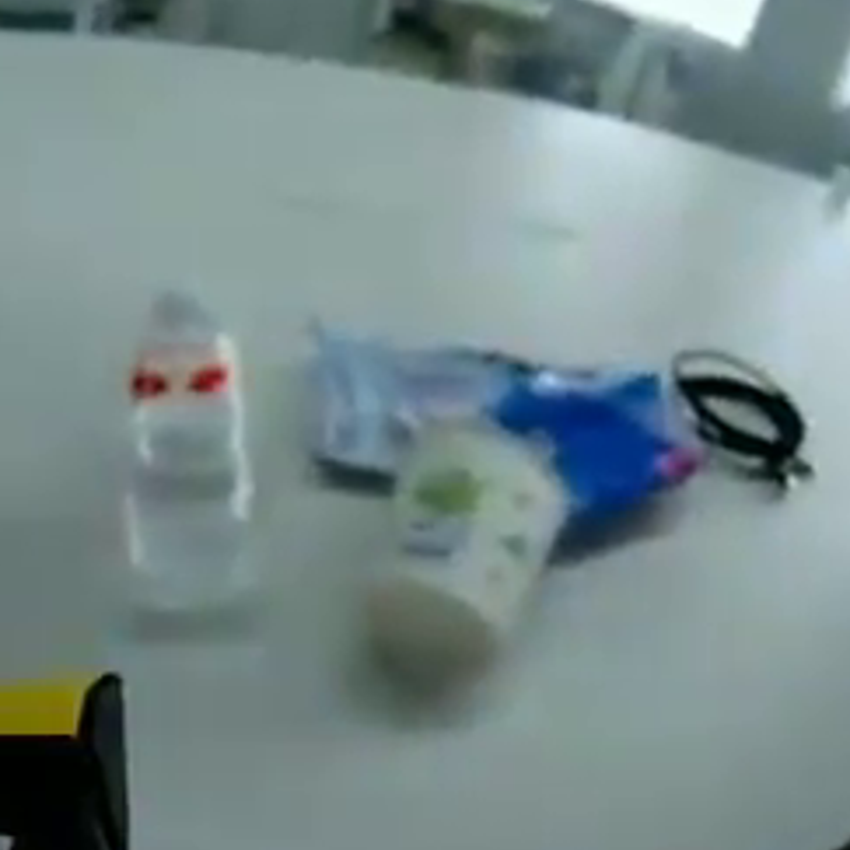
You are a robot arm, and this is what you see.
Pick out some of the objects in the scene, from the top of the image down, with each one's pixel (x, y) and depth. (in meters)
- black coiled cable: [739, 411]; 0.524 m
- blue plastic package: [617, 442]; 0.383 m
- white plastic bottle: [190, 533]; 0.257 m

